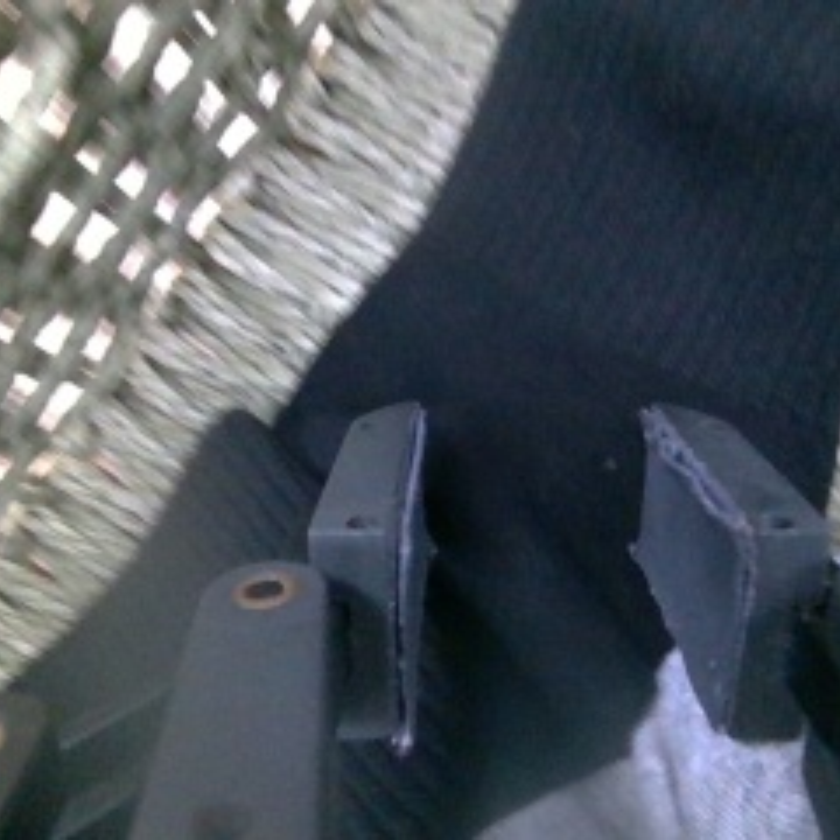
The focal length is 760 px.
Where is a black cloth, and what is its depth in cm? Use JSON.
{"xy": [719, 148], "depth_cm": 9.9}
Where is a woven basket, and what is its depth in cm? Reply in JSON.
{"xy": [152, 183], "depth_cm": 11.9}
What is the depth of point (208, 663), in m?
0.06
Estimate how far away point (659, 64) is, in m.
0.10
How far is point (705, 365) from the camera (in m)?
0.10
